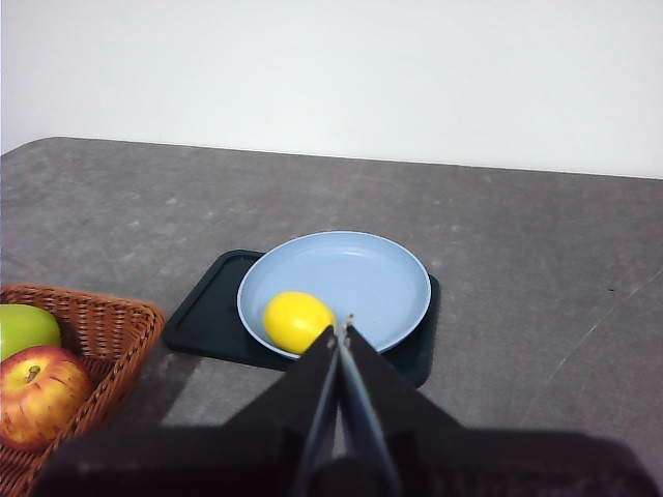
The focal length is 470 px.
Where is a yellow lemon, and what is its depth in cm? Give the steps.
Position in the image: (296, 319)
Edges: (272, 340), (316, 298)
Span in the image = √((316 − 272)² + (340 − 298)²) = 61 px
Physical span ≈ 5.5 cm
Distance from the camera = focal length × physical span ÷ span in the image = 470 × 5.5 ÷ 61 = 42.4 cm
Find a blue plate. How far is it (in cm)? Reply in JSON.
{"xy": [362, 274], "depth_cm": 52.2}
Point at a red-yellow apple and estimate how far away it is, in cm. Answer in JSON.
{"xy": [38, 393], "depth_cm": 33.2}
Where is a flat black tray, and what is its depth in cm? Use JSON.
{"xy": [202, 315], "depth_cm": 49.3}
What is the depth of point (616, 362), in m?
0.43
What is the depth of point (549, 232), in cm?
59.9
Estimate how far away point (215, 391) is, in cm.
41.9
